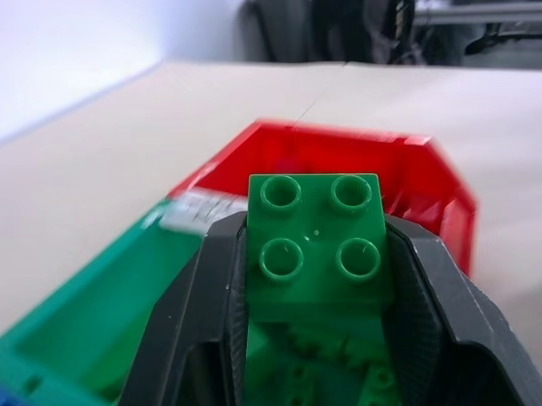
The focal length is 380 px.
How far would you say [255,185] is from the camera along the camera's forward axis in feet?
0.307

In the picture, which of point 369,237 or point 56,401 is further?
point 56,401

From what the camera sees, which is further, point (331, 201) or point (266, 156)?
point (266, 156)

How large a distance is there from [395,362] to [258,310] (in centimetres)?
3.0

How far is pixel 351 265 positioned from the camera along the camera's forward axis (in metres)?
0.082

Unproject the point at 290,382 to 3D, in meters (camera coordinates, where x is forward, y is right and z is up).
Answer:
(0.197, 0.010, -0.093)

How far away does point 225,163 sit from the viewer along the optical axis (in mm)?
287

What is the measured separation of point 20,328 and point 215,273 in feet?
0.505

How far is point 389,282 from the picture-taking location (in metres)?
0.080

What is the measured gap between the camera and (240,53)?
2.978 ft

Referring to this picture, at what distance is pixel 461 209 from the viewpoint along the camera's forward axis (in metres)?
0.255

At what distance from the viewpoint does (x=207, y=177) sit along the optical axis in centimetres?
27.1

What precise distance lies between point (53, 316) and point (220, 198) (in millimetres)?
108

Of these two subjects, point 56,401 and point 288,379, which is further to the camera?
point 288,379

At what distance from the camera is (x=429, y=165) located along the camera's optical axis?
0.266 metres

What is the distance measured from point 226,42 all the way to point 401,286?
35.46 inches

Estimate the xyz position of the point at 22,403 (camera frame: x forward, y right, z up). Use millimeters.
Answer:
(146, -93, -76)

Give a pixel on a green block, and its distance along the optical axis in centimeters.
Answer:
(316, 238), 8.6 centimeters
